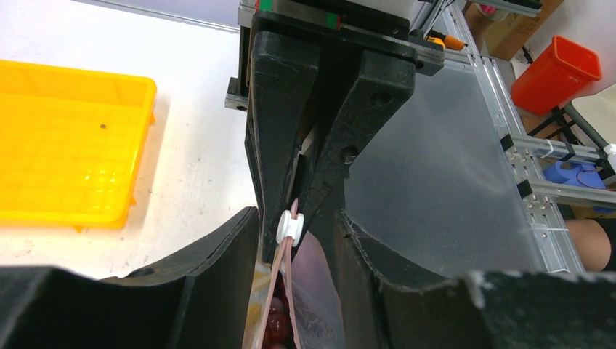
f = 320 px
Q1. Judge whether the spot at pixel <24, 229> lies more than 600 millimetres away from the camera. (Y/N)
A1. N

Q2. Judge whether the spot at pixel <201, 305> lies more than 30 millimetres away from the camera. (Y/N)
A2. Y

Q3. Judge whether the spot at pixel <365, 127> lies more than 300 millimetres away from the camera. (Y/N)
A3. N

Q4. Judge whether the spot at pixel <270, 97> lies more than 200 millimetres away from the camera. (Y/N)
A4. N

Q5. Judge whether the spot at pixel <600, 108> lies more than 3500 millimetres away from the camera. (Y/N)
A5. N

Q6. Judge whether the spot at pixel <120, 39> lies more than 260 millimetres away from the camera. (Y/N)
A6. Y

